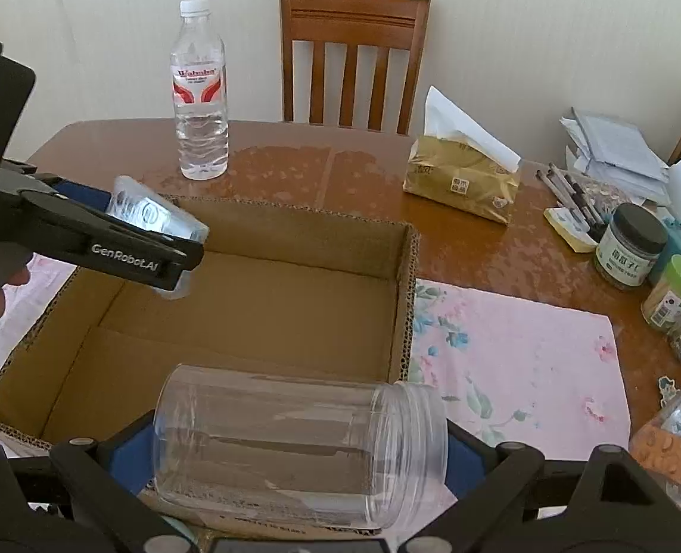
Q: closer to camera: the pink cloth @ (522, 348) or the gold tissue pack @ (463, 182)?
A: The pink cloth, I think.
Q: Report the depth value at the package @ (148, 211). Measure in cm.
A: About 25.9 cm.
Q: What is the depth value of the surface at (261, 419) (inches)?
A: The camera is 4.6 in from the surface at (261, 419).
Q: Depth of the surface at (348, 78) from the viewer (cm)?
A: It's roughly 113.4 cm from the lens.
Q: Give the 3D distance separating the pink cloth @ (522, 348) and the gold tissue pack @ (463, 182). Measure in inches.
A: They're about 8.0 in apart.
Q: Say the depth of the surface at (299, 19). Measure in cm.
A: 102.5 cm, roughly.
